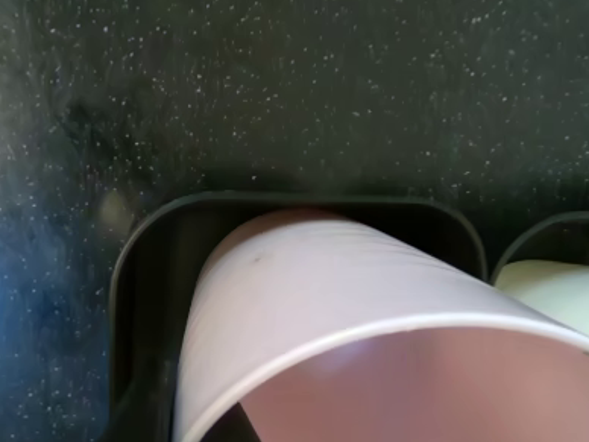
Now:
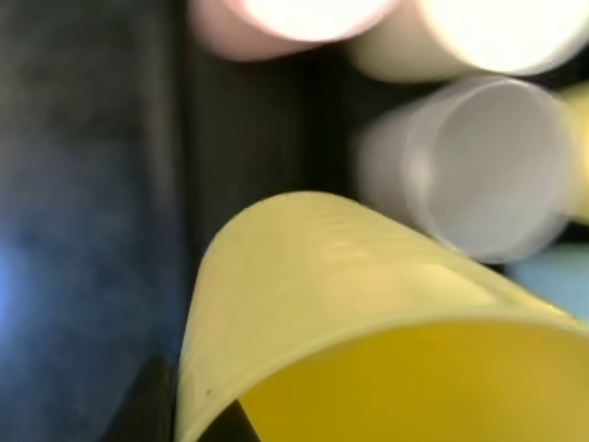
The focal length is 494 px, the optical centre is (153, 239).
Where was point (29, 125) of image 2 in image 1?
out of view
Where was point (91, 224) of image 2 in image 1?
out of view
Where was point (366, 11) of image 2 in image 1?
out of view
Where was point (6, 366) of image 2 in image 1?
out of view
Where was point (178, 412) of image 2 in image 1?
on the gripper
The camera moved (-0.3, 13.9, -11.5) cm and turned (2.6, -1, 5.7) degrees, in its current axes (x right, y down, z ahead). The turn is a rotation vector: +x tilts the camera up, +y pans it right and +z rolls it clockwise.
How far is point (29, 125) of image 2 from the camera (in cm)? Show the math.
Match in image 1: out of view, so can't triangulate
Estimated depth ≈ 25.8 cm
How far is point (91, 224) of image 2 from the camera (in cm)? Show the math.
Match in image 1: out of view, so can't triangulate
Estimated depth ≈ 26.8 cm
